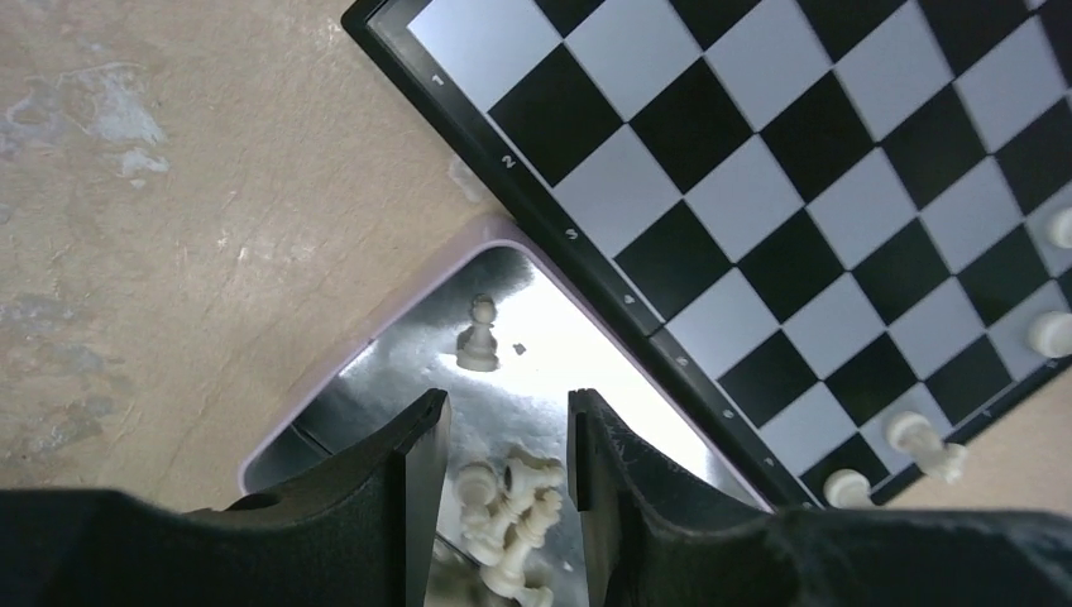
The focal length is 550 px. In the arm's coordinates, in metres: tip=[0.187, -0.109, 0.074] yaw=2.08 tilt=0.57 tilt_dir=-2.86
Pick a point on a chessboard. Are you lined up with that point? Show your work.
Chessboard: at (779, 165)
Going straight down, the gripper lands at: (500, 334)
Offset right in the picture ≈ 0.094 m
Offset up in the picture ≈ 0.061 m
Picture right, in the arm's axes = (cos(yaw), sin(yaw)) = (cos(2.08), sin(2.08)) = (-0.487, 0.873)
Picture up, in the arm's axes = (-sin(yaw), cos(yaw)) = (-0.873, -0.487)
Move = offset right × picture right + offset up × picture up = 0.094 × (-0.487, 0.873) + 0.061 × (-0.873, -0.487) = (-0.099, 0.052) m
Goal = tip + move = (0.187, -0.109) + (-0.099, 0.052) = (0.088, -0.057) m
Length of the move = √((-0.099)² + 0.052²) = 0.112 m
Lined up (within 0.02 m)? 0.112 ≥ 0.02, so no
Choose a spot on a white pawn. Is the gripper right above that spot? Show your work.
White pawn: at (939, 458)
Going straight down, the gripper lands at: (500, 334)
Offset right in the picture ≈ 0.162 m
Offset up in the picture ≈ -0.045 m
Picture right, in the arm's axes = (cos(yaw), sin(yaw)) = (cos(2.08), sin(2.08)) = (-0.487, 0.873)
Picture up, in the arm's axes = (-sin(yaw), cos(yaw)) = (-0.873, -0.487)
Move = offset right × picture right + offset up × picture up = 0.162 × (-0.487, 0.873) + (-0.045) × (-0.873, -0.487) = (-0.040, 0.163) m
Goal = tip + move = (0.187, -0.109) + (-0.040, 0.163) = (0.147, 0.054) m
Length of the move = √((-0.040)² + 0.163²) = 0.168 m
Lined up (within 0.02 m)? 0.168 ≥ 0.02, so no
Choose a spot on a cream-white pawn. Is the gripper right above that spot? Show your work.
Cream-white pawn: at (846, 487)
Going straight down, the gripper lands at: (500, 334)
Offset right in the picture ≈ 0.141 m
Offset up in the picture ≈ -0.069 m
Picture right, in the arm's axes = (cos(yaw), sin(yaw)) = (cos(2.08), sin(2.08)) = (-0.487, 0.873)
Picture up, in the arm's axes = (-sin(yaw), cos(yaw)) = (-0.873, -0.487)
Move = offset right × picture right + offset up × picture up = 0.141 × (-0.487, 0.873) + (-0.069) × (-0.873, -0.487) = (-0.008, 0.157) m
Goal = tip + move = (0.187, -0.109) + (-0.008, 0.157) = (0.179, 0.048) m
Length of the move = √((-0.008)² + 0.157²) = 0.157 m
Lined up (within 0.02 m)? 0.157 ≥ 0.02, so no
